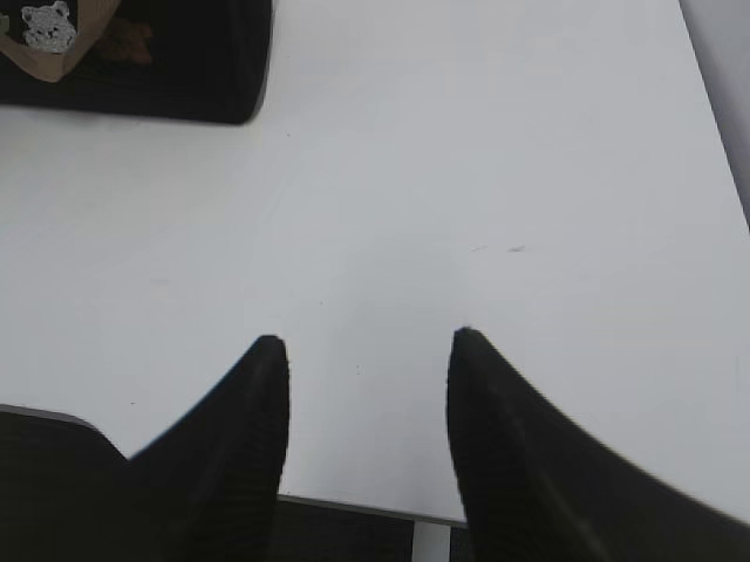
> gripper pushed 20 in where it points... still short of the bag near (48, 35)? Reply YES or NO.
NO.
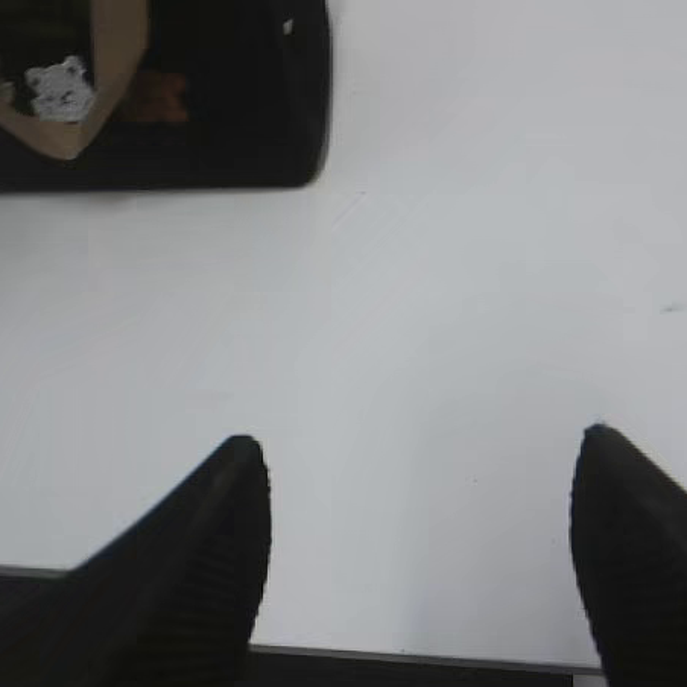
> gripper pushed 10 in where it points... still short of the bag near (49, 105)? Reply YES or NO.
YES.
